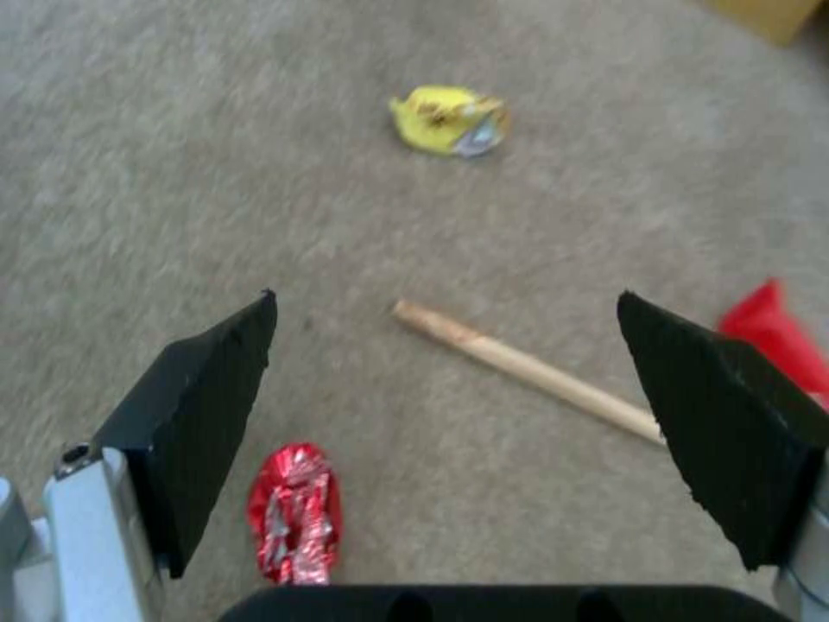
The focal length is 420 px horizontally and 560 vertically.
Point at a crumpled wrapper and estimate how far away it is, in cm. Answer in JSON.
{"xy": [293, 512], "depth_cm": 24.0}
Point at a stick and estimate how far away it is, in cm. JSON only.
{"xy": [527, 370], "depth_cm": 33.2}
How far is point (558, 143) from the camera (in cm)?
44.2
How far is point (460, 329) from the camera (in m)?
0.331
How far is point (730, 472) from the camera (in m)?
0.082
